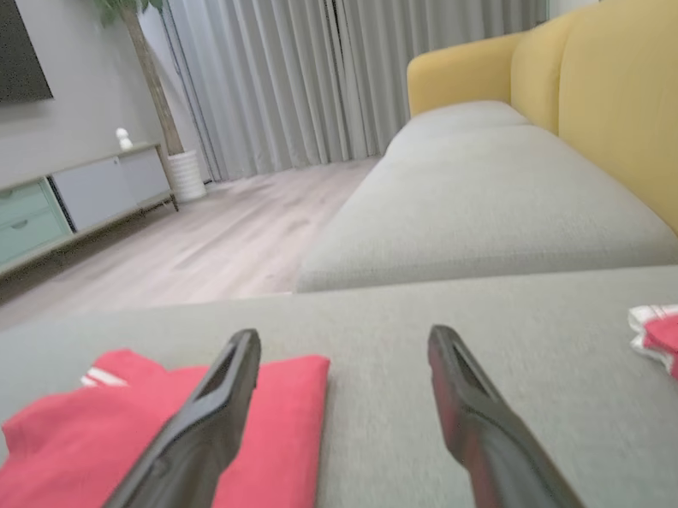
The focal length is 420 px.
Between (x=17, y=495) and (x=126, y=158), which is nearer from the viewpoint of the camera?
(x=17, y=495)

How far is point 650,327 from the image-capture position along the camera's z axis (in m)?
0.257

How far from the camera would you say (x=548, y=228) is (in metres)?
0.581

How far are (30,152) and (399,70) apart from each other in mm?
2614

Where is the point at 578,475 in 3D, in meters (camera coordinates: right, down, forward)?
(0.118, 0.109, 0.193)

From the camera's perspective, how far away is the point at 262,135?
3.963 meters

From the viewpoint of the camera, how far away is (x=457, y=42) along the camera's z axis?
332.4cm

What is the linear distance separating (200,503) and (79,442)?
222 mm

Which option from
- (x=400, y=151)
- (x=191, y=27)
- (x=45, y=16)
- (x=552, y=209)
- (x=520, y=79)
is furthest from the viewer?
(x=191, y=27)

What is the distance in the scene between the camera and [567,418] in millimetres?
227

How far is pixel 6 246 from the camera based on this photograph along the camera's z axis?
1.932 m

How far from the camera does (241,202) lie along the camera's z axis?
9.905 feet

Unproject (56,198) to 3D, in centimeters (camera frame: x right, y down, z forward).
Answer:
(-146.7, -28.6, 221.1)

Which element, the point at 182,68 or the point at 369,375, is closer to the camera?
the point at 369,375

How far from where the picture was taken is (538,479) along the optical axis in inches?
2.43

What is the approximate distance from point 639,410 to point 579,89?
3.802 ft

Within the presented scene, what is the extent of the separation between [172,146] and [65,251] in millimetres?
1174
